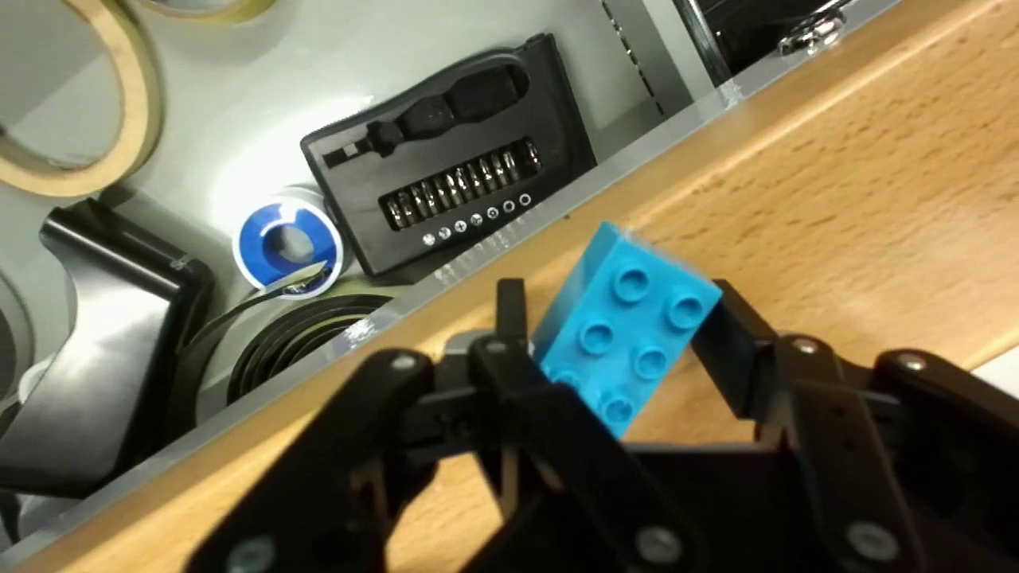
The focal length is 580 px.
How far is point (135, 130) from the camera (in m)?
0.296
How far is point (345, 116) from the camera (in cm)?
30.8
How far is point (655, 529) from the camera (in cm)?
6.8
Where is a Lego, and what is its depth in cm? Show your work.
Pixel: (629, 330)
Edges: (561, 289), (673, 365)
Size in pixels = √((673 - 561)² + (365 - 289)²) = 135 px
Real size ≈ 3.5 cm
Distance from the camera = focal length × real size / size in pixels = 580 × 3.5 / 135 = 15.0 cm
